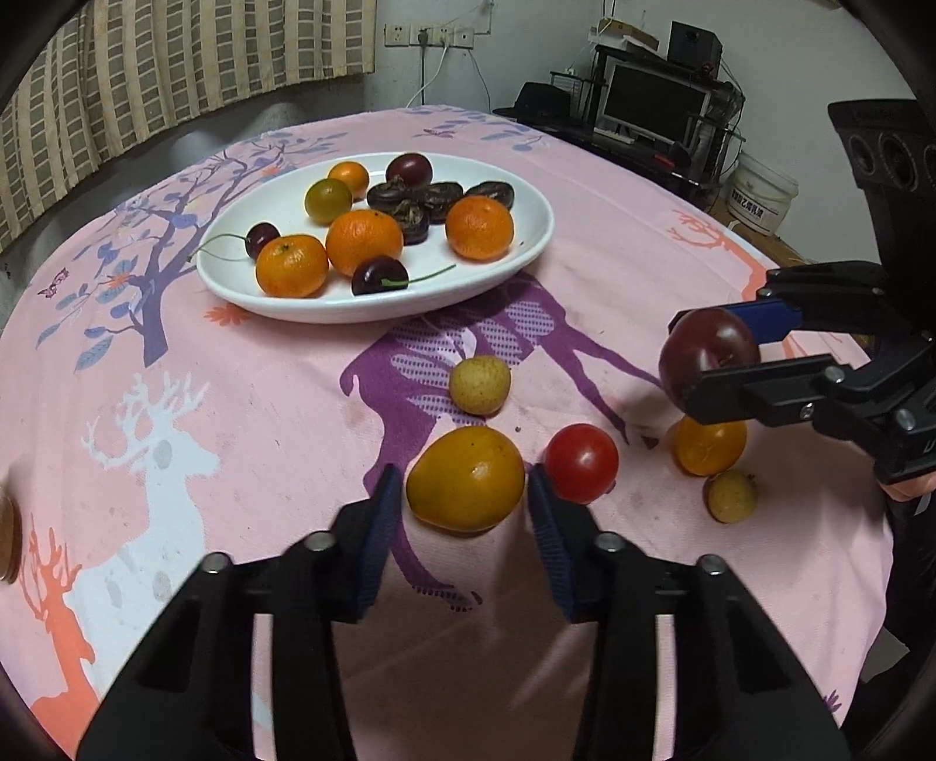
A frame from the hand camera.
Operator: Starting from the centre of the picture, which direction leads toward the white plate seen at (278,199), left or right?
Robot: left
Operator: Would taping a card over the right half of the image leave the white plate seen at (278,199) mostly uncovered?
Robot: yes
